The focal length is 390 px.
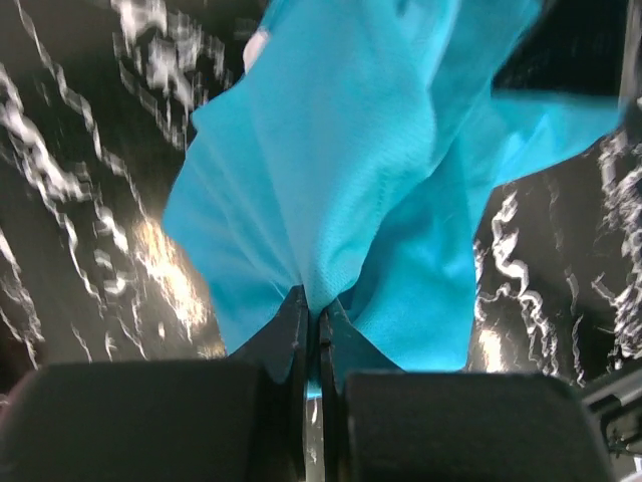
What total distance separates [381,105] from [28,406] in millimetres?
120

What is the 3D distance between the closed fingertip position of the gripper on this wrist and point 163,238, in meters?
0.180

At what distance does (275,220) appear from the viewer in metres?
0.138

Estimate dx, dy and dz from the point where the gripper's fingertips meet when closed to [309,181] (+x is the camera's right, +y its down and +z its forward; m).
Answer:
(-0.002, -0.040, -0.023)

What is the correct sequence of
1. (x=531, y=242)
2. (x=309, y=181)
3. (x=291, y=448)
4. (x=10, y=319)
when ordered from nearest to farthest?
(x=291, y=448)
(x=309, y=181)
(x=10, y=319)
(x=531, y=242)

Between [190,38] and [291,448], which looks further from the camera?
[190,38]

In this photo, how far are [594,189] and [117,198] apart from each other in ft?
1.337

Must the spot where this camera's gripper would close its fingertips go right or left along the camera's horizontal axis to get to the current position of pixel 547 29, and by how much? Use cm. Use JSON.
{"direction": "right", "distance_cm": 11.4}

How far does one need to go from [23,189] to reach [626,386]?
1.992 ft

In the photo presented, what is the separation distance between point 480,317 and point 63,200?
1.173ft

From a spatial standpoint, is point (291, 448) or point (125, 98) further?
point (125, 98)

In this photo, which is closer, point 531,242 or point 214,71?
point 214,71

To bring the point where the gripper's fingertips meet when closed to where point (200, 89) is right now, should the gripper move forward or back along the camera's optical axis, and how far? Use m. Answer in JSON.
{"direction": "forward", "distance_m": 0.117}

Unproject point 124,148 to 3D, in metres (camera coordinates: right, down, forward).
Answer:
(-0.135, -0.066, 0.264)

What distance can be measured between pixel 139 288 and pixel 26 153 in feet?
0.377

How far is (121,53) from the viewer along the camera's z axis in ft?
0.820

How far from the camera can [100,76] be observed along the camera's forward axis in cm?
25.1

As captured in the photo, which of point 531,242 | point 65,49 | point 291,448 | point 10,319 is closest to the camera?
point 291,448

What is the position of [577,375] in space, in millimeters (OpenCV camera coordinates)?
(277, 141, 420)

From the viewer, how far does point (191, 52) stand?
0.259 meters

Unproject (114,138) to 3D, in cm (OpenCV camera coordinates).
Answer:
(-14.0, -7.2, 26.1)

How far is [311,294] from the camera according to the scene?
4.89 inches

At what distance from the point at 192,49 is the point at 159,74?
2.7cm

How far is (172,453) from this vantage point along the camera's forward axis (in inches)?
1.14

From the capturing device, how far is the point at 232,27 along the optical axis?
26.0cm

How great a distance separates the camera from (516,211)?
348 mm

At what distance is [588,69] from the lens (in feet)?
0.612
